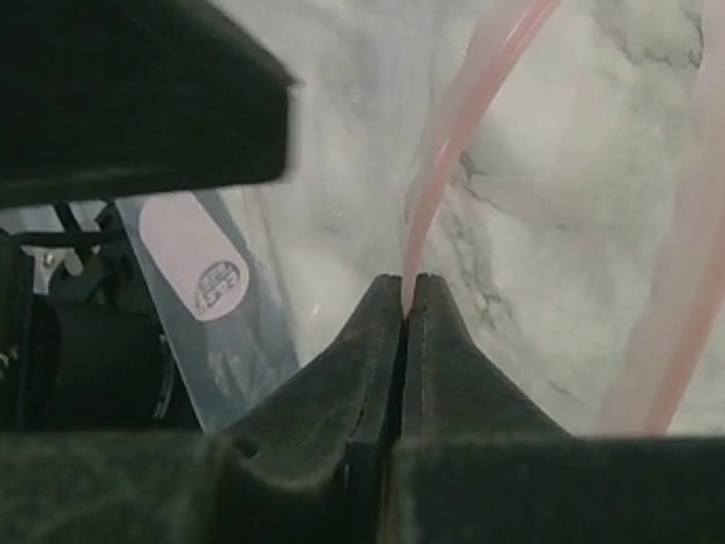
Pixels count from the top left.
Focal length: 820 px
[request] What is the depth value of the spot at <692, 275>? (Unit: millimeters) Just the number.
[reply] 242
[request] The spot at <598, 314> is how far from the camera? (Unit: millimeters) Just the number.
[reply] 260
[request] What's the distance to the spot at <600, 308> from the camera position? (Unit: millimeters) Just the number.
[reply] 260
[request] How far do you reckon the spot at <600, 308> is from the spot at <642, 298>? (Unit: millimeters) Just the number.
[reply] 14
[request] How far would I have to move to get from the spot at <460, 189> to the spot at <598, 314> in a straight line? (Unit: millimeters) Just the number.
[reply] 74
